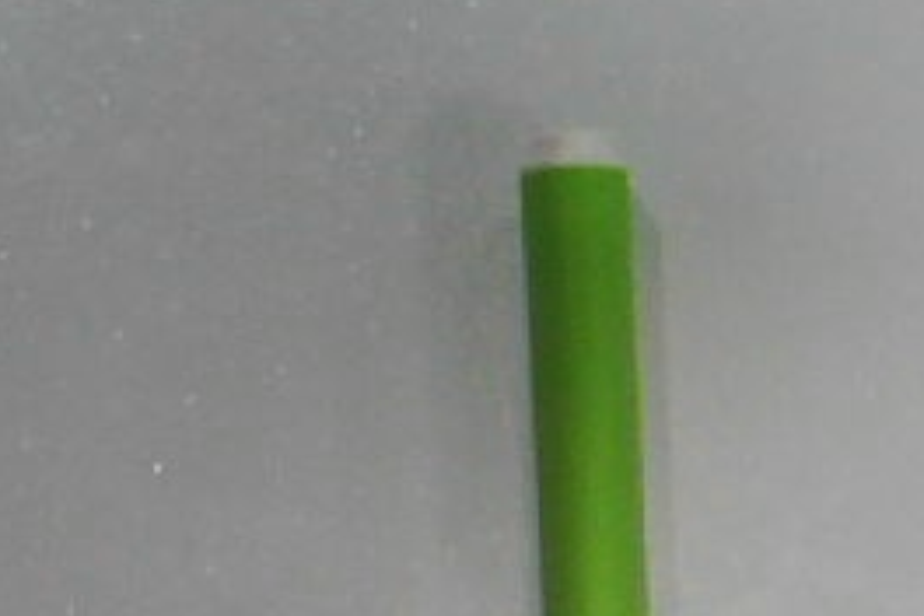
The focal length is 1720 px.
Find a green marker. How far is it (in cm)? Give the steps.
Position in the image: (579, 243)
Endpoints: (543, 604), (644, 599)
Size in pixels = sqrt((644 - 543)^2 + (604 - 599)^2) = 101 px
Physical size ≈ 1.4 cm
Depth = focal length * physical size / size in pixels = 1720 * 1.4 / 101 = 23.8 cm
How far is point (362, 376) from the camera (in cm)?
25.4
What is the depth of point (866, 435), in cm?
25.6
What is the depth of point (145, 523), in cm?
25.2
